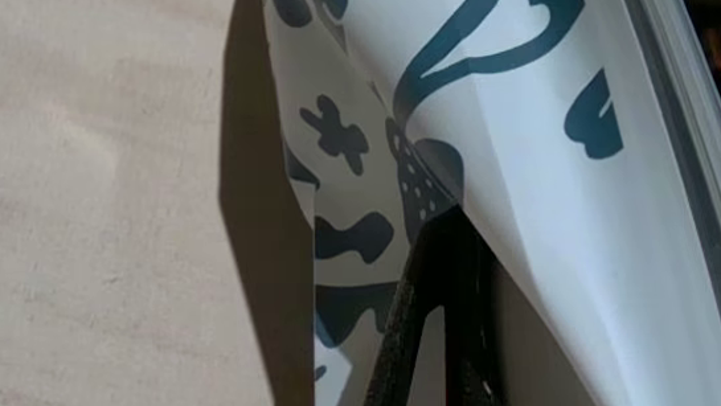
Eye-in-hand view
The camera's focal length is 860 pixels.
I want to know how far the bag seen at (619, 306) is from the camera.
[a] 3 inches
[b] 28 inches
[c] 7 inches
[d] 14 inches
Answer:
[a] 3 inches
Camera distance of pixel (86, 229)?
[a] 5 inches
[b] 7 inches
Answer:
[b] 7 inches
Which is at a greater distance from the camera, pixel (115, 95) or pixel (351, 98)?
[a] pixel (115, 95)
[b] pixel (351, 98)
Answer:
[a] pixel (115, 95)
Give me the range from the camera to pixel (159, 142).
[a] 1 inch
[b] 4 inches
[c] 2 inches
[d] 8 inches
Answer:
[d] 8 inches
How distant is the bag seen at (619, 306) from pixel (115, 95)?
[a] 9 inches
[b] 6 inches
[c] 3 inches
[d] 4 inches
Answer:
[b] 6 inches
what is distance of pixel (169, 111) to the camera
[a] 1 inch
[b] 8 inches
[c] 4 inches
[d] 2 inches
Answer:
[b] 8 inches
Please report the distance between the lens and pixel (207, 283).
[a] 4 inches
[b] 7 inches
[c] 15 inches
Answer:
[b] 7 inches
Find the distance between pixel (143, 191) and the camera.
[a] 62 inches
[b] 31 inches
[c] 8 inches
[d] 15 inches
Answer:
[c] 8 inches
